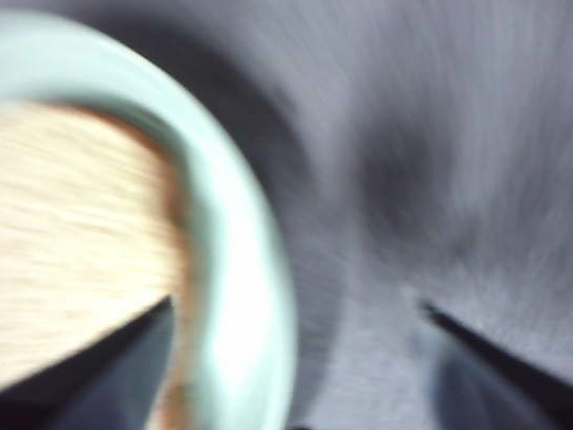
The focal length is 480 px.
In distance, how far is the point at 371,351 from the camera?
166 mm

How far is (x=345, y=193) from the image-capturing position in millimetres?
165

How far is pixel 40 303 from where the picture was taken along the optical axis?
185 millimetres

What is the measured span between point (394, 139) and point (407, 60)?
0.082ft

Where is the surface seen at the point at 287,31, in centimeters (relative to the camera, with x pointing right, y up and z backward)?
(0.0, 6.4, -16.6)

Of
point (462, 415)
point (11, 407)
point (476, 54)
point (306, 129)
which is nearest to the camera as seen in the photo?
point (11, 407)

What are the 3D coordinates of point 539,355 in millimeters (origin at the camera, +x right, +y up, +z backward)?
(79, -44, -148)

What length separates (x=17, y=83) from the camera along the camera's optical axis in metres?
0.186

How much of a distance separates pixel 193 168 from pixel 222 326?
60 millimetres

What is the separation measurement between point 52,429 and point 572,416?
0.079m

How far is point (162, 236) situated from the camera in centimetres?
16.5

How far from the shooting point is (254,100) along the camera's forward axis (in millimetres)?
173

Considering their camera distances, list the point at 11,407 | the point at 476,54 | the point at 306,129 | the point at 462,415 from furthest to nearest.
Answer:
the point at 306,129
the point at 476,54
the point at 462,415
the point at 11,407

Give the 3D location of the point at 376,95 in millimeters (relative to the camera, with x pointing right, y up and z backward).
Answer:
(30, 40, -158)

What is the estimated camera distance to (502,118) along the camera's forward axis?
146 millimetres

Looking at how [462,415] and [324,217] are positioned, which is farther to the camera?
[324,217]

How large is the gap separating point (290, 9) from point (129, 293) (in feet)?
0.374

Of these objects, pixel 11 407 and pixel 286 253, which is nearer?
pixel 11 407

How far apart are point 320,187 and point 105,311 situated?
0.293 ft

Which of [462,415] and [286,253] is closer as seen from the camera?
[462,415]

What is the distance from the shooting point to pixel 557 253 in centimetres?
14.5

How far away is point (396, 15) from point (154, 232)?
10.8 centimetres

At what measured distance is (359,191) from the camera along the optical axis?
0.535 ft
